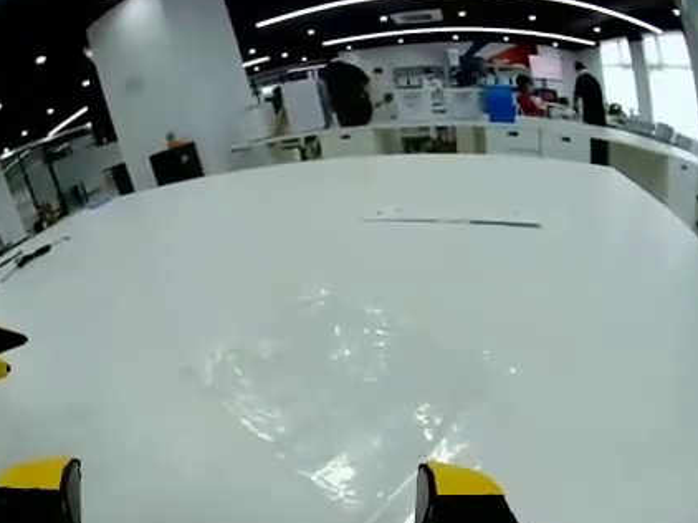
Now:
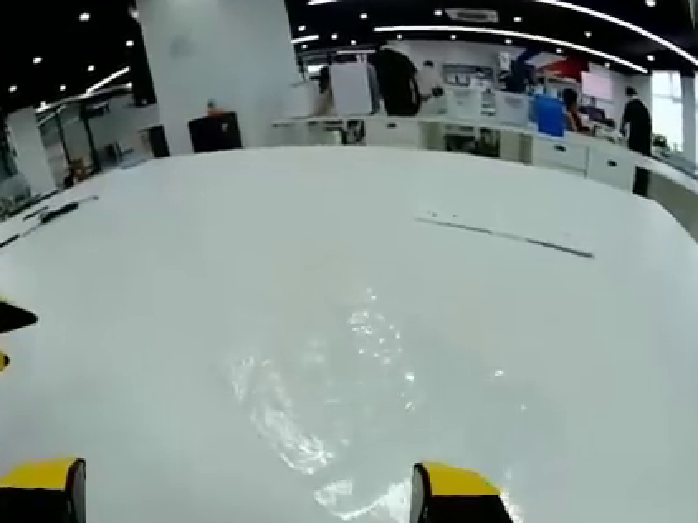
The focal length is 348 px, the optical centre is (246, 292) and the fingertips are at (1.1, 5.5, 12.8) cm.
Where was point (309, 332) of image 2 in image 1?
[277, 332]
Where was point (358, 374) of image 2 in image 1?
[325, 364]
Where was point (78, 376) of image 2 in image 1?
[70, 393]
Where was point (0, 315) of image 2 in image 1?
out of view
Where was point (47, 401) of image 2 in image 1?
[43, 417]
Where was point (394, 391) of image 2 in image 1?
[359, 376]
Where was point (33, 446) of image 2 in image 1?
[35, 458]
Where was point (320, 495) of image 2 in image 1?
[305, 476]
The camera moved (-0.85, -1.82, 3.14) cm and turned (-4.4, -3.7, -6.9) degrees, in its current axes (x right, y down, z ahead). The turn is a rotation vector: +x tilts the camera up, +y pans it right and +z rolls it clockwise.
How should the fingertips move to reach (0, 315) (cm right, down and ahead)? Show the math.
Match in image 1: out of view, so can't triangulate
Estimated depth ≈ 22.5 cm
Right of the camera ≈ -19.4 cm
Down from the camera ≈ 1.8 cm
From the fingertips = (right, down, depth) − fingertips = (-19.4, 1.8, 22.5) − (1.1, 5.5, 12.8) = (-20.5, -3.7, 9.7) cm
If I closed now, would that point be between the fingertips? no
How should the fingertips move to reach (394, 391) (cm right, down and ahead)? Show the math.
Match in image 1: (359, 376)
Lens distortion: too large to triangulate
Estimated depth ≈ 22.0 cm
Right of the camera ≈ 10.3 cm
Down from the camera ≈ 6.9 cm
From the fingertips = (right, down, depth) − fingertips = (10.3, 6.9, 22.0) − (1.1, 5.5, 12.8) = (9.2, 1.4, 9.2) cm
If I closed now, would that point be between the fingertips? no
